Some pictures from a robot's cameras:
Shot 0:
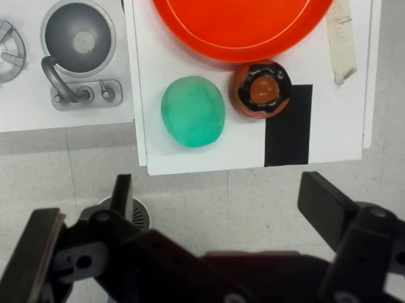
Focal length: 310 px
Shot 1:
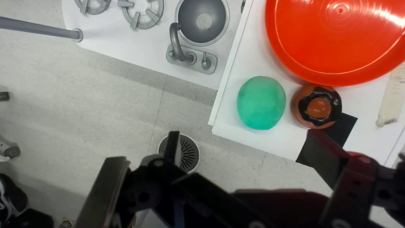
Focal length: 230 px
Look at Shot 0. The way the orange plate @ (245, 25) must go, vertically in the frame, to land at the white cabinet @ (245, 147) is down.
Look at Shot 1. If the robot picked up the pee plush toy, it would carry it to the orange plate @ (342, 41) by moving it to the right in the frame.
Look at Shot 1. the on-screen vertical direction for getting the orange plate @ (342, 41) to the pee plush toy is down
